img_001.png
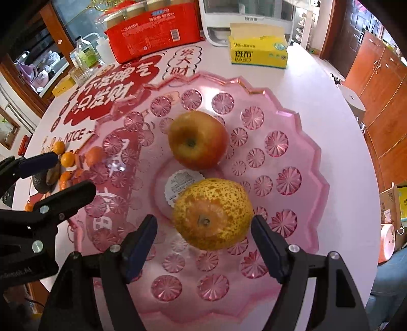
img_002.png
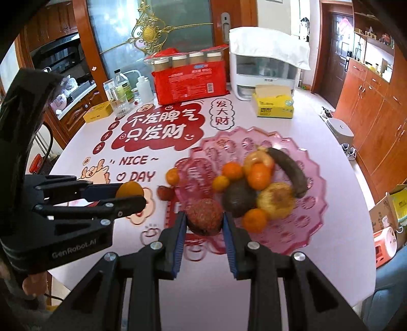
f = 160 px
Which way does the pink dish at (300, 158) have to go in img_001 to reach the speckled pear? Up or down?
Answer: down
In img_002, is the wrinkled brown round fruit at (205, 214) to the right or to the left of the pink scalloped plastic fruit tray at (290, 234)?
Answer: left
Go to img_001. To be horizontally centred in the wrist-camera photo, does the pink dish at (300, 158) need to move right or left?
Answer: left
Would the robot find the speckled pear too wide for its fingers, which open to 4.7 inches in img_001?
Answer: no
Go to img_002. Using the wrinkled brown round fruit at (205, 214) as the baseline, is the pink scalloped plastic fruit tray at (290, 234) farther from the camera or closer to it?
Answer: farther
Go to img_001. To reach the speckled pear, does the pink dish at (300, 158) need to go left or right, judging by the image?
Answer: left
